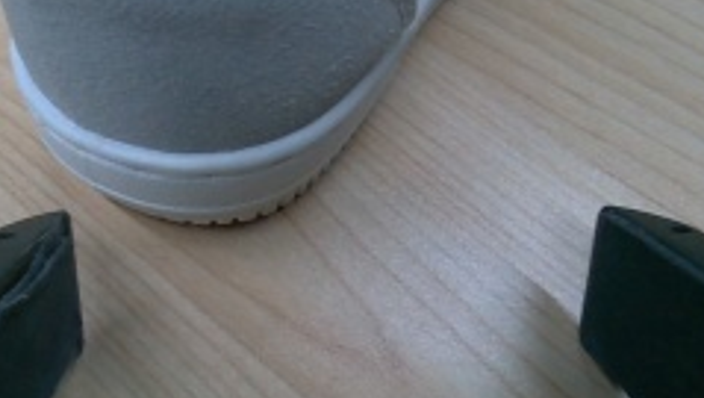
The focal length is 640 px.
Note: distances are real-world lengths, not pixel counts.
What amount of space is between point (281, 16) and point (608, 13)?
0.094m

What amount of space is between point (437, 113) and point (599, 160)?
3.1cm

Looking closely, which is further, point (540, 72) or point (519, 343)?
point (540, 72)

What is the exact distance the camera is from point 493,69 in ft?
0.440

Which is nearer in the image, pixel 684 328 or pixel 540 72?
pixel 684 328

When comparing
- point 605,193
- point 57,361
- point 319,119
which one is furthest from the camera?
point 605,193

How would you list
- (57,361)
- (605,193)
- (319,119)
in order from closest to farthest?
(57,361) < (319,119) < (605,193)

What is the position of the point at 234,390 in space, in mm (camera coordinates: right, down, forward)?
(-18, 30, 98)

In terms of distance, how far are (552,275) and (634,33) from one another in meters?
0.062

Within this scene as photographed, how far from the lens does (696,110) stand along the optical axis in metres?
0.134

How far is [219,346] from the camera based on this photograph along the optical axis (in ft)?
0.331

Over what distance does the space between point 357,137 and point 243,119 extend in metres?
0.038

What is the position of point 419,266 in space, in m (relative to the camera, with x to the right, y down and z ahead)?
(0.011, 0.012, 0.111)

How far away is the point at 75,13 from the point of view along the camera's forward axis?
74mm

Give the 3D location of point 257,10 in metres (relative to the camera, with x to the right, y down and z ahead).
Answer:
(-0.011, -0.022, 0.076)

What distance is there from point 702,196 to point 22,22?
0.118m

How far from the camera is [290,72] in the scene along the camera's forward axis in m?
0.085

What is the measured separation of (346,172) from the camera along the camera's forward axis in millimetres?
119

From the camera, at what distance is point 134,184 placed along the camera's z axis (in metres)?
0.095

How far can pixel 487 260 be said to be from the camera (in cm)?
11.4

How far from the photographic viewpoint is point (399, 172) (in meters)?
0.120

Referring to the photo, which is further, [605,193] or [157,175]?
[605,193]

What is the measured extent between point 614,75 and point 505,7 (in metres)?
0.026
